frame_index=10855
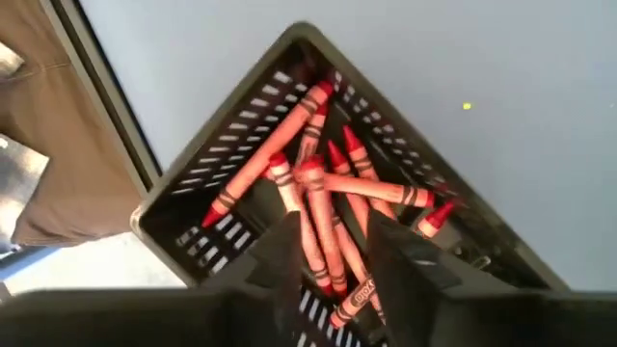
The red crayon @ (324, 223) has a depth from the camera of 15.8 cm.
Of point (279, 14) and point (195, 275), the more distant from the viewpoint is point (279, 14).
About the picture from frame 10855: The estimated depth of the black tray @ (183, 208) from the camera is 14.5 cm.
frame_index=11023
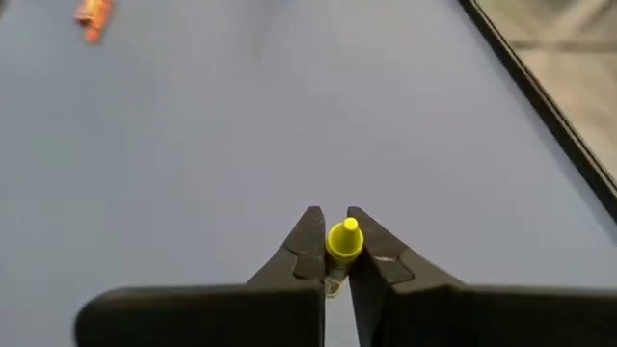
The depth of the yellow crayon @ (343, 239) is 7.8 cm.
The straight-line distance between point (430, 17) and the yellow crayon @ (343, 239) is 60.6 cm.
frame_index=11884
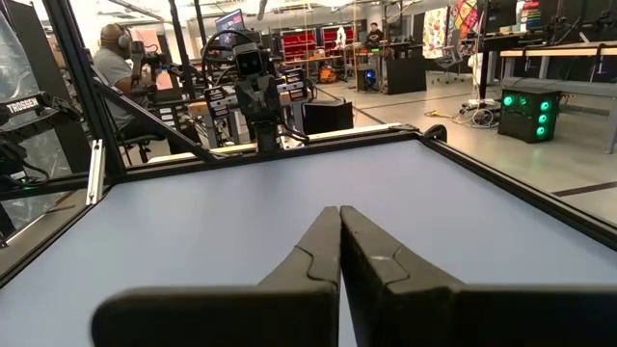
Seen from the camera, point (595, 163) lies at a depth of 240.9 cm.
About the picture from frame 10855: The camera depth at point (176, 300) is 3.4 cm.
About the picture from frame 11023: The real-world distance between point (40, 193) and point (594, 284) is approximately 56.4 cm.
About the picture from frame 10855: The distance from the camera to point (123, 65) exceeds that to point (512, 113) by 3.6 cm.
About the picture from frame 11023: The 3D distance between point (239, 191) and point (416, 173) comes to 20.7 cm.
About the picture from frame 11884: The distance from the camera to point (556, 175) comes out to 229.9 cm.
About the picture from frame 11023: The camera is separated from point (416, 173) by 37.2 cm.
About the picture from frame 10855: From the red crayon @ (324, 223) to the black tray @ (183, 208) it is 6.8 cm.
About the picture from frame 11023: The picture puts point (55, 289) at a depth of 24.4 cm.
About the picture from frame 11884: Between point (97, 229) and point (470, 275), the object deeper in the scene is point (97, 229).
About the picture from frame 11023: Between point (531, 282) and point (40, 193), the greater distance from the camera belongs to point (531, 282).
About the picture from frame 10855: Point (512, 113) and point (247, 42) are 13.5 cm apart.
